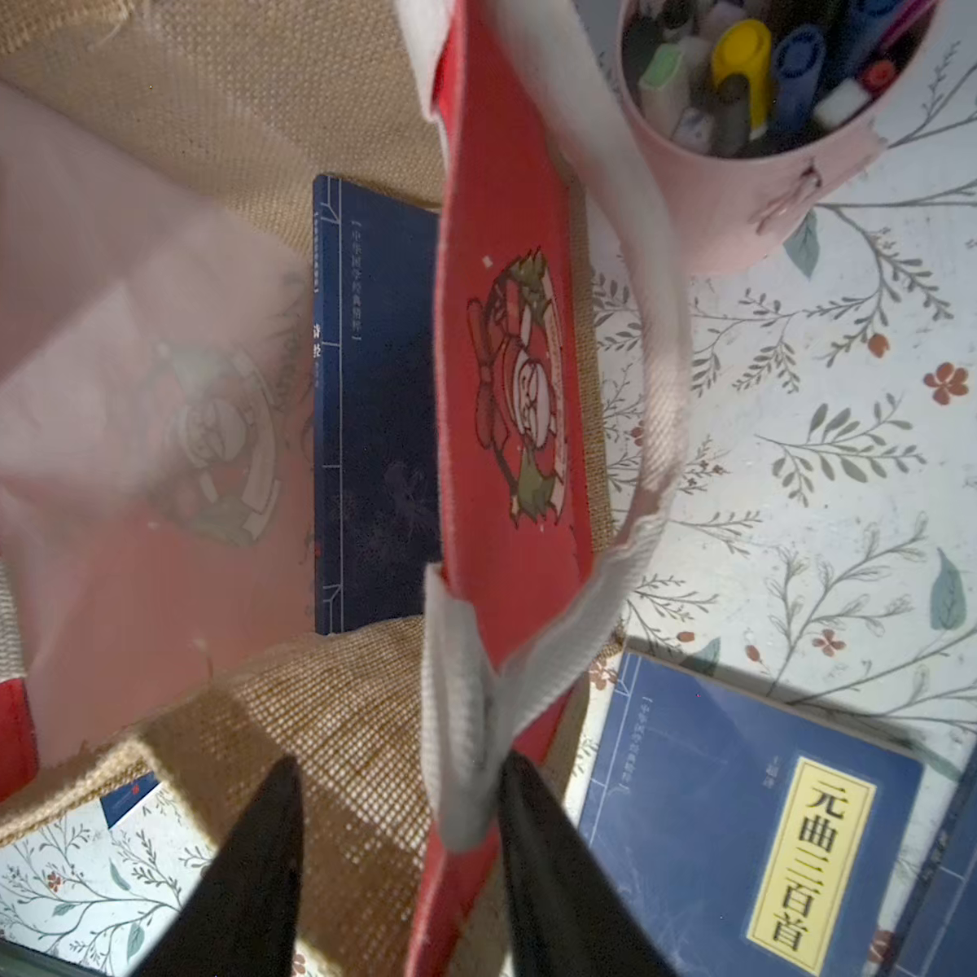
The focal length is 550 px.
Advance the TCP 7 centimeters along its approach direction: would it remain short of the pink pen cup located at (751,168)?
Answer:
yes
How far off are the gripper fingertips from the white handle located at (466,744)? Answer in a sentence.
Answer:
Measured at the fingertips, my distance to the white handle located at (466,744) is 1.7 centimeters.
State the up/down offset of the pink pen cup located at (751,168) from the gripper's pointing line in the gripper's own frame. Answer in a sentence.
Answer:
In the end effector's frame, the pink pen cup located at (751,168)'s up/down displacement from the approach line is 9.3 centimeters up.
